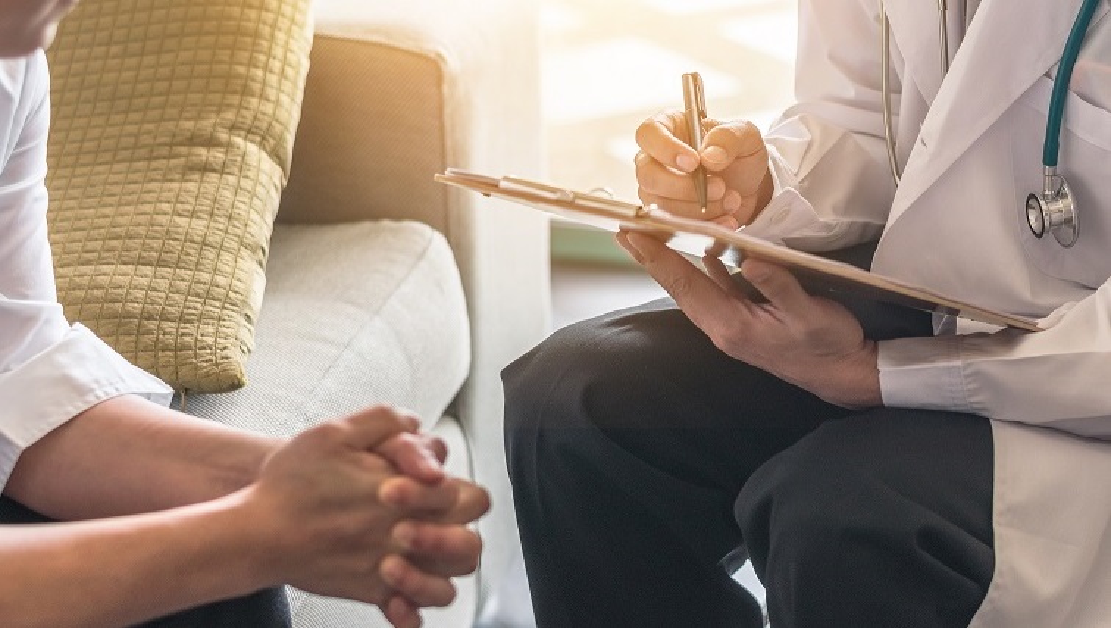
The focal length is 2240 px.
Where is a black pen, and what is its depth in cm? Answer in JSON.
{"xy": [695, 127], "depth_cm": 126.2}
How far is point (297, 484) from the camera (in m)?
1.02
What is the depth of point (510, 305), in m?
1.65
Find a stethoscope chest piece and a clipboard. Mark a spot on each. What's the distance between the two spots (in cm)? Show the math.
Stethoscope chest piece: at (1052, 212), depth ≈ 116.2 cm
Clipboard: at (720, 243), depth ≈ 109.3 cm
Offset in the image plane ≈ 17.8 cm
Depth offset = 116.2 - 109.3 = 6.9 cm
Distance = √(offset in the image plane² + depth offset²) = √(17.8² + 6.9²) = 19.1 cm
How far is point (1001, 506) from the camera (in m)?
1.12
